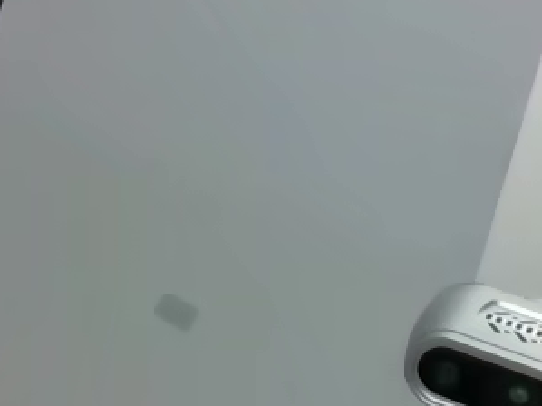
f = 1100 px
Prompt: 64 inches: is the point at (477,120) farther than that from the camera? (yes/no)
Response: No.

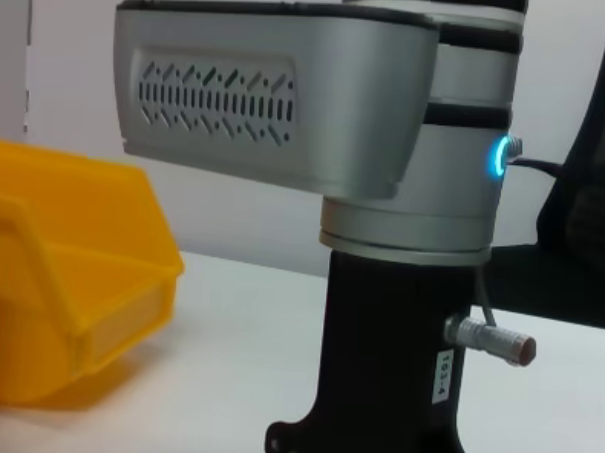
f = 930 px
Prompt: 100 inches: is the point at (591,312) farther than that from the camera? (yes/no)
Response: No.

